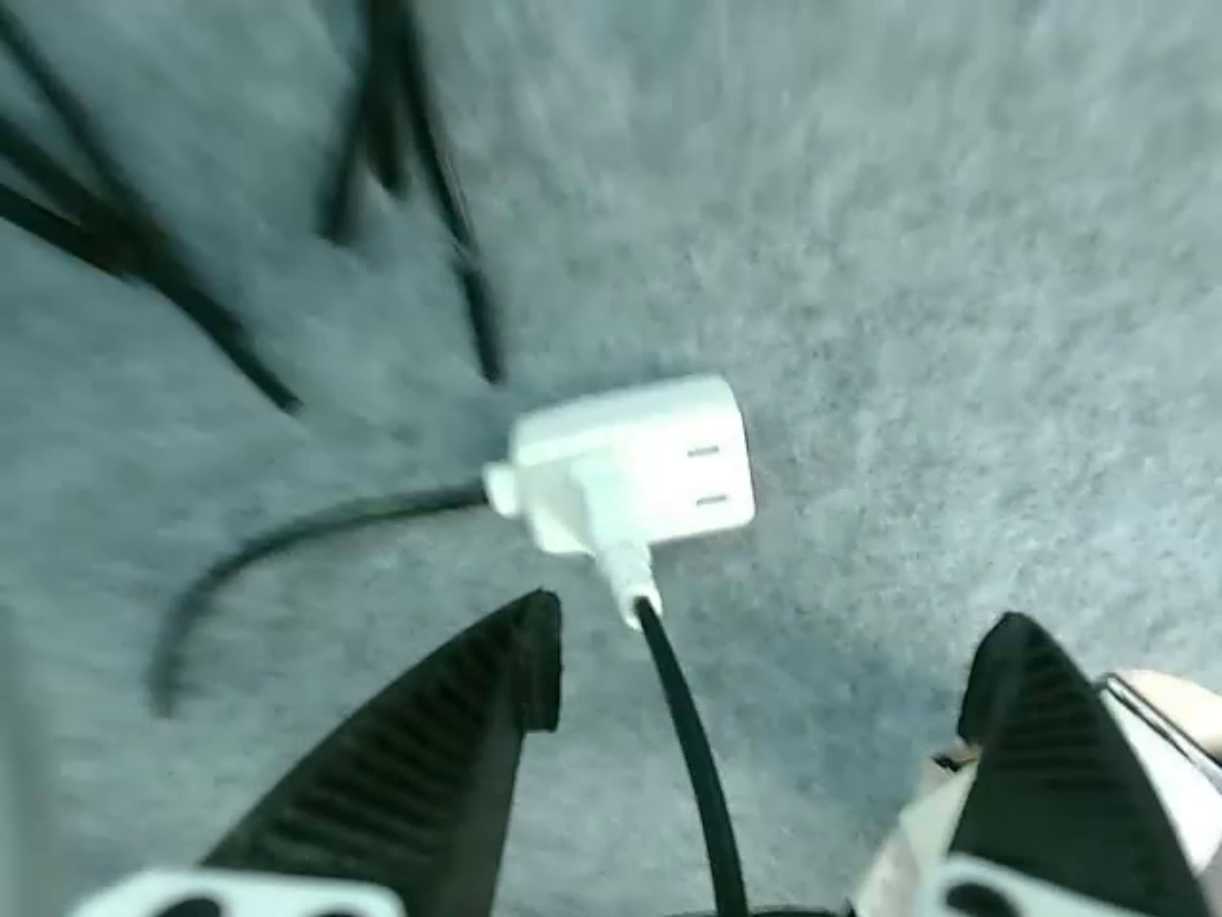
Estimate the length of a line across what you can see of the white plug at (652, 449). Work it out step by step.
True span: about 5.5 cm
Edges: (551, 553), (722, 379)
Apparent span = sqrt((722 - 551)^2 + (553 - 379)^2) = 244 px
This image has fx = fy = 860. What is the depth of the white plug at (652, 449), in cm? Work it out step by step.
Distance = focal length * true span / apparent span = 860 * 5.5 / 244 = 19.4 cm
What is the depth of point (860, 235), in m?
0.178
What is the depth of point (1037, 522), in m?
0.214
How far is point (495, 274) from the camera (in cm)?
17.8
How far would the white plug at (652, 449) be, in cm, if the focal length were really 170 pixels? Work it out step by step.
Distance = focal length * true span / apparent span = 170 * 5.5 / 244 = 3.8 cm
